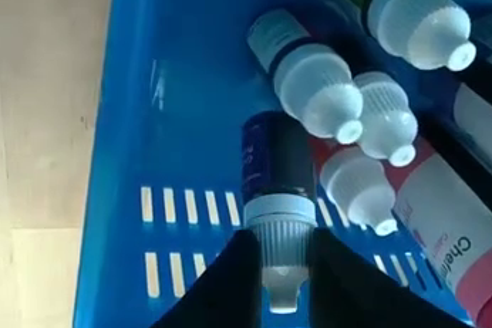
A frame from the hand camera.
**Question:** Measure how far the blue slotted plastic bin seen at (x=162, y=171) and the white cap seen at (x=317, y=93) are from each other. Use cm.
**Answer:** 7.0 cm

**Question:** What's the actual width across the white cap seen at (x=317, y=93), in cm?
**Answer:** 1.5 cm

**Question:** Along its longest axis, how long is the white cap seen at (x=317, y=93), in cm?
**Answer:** 2.4 cm

